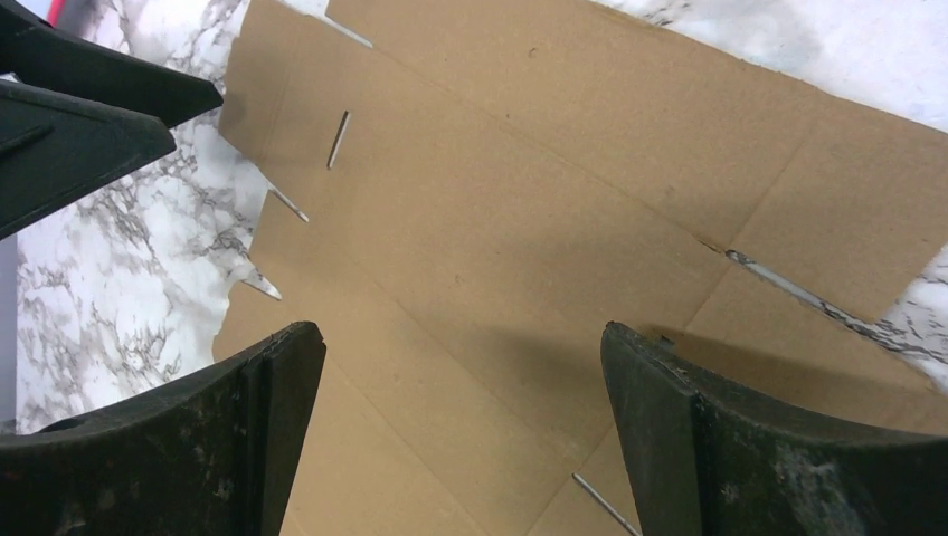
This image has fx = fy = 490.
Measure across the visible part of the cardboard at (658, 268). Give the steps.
Real size ≈ 28.3 cm
Edge pixels: (261, 268), (919, 268)
Size in pixels = 919 − 261 = 658 px
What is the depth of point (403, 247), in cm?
21.7
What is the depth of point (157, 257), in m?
0.361
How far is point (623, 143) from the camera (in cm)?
16.0
